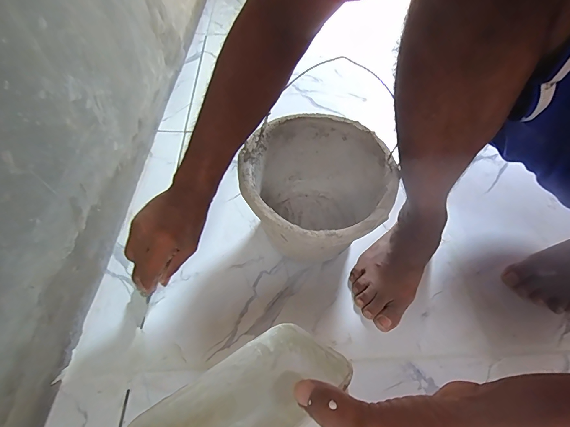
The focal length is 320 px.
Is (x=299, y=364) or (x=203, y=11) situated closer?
(x=299, y=364)

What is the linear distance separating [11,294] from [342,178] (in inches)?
18.83

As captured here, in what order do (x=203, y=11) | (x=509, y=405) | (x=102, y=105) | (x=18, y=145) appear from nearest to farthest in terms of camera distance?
1. (x=509, y=405)
2. (x=18, y=145)
3. (x=102, y=105)
4. (x=203, y=11)

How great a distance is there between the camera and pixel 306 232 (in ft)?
1.266

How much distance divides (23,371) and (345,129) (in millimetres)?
526

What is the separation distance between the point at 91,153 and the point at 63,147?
64mm

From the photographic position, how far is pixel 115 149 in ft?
1.762

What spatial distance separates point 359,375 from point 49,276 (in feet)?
1.334

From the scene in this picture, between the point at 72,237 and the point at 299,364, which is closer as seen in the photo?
the point at 299,364

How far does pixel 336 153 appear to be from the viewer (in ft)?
1.841

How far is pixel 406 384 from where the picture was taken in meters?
0.427

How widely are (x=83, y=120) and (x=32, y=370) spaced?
0.316 m

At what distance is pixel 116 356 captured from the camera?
0.437m

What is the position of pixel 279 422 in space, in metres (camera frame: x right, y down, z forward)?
(-0.005, 0.179, 0.275)

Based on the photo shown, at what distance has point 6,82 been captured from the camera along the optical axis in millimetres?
320

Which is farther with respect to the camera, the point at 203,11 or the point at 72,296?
the point at 203,11

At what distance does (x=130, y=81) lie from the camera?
0.586 metres

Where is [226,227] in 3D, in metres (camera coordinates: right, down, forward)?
(-0.105, 0.025, 0.582)

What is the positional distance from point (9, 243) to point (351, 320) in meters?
0.427

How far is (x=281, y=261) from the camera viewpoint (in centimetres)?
53.6

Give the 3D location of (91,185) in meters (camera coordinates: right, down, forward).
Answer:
(-0.280, -0.041, 0.465)

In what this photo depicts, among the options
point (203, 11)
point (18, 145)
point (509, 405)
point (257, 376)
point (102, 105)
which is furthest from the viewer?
point (203, 11)

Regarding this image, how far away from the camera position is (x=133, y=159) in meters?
0.604
